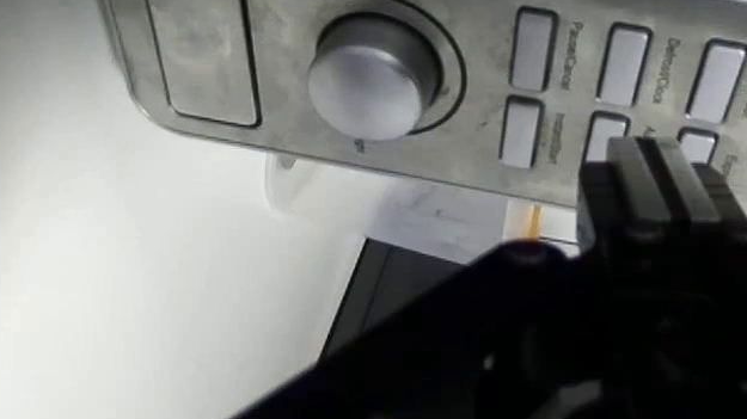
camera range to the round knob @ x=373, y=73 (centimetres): 20.8
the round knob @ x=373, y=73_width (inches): 1.2
